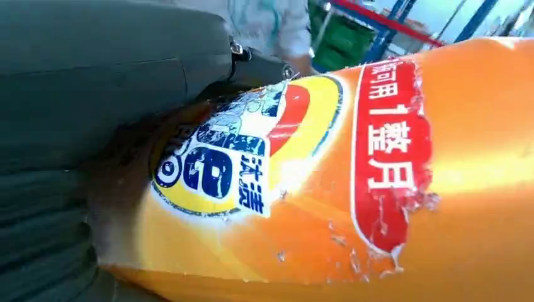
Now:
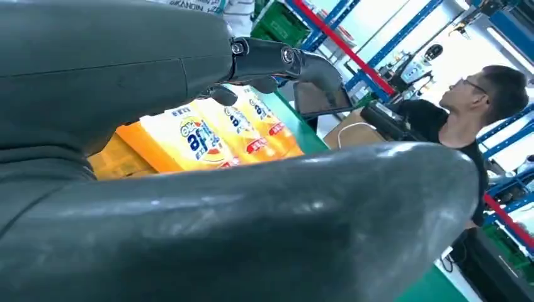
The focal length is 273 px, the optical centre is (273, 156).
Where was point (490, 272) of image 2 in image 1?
out of view
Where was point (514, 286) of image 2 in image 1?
out of view
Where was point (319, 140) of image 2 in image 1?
hidden
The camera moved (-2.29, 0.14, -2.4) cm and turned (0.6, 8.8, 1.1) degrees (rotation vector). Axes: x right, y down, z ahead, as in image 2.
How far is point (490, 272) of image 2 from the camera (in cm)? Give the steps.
Match in image 1: out of view, so can't triangulate
Depth ≈ 78.7 cm
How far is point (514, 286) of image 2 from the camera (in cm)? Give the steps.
Match in image 1: out of view, so can't triangulate
Depth ≈ 76.2 cm
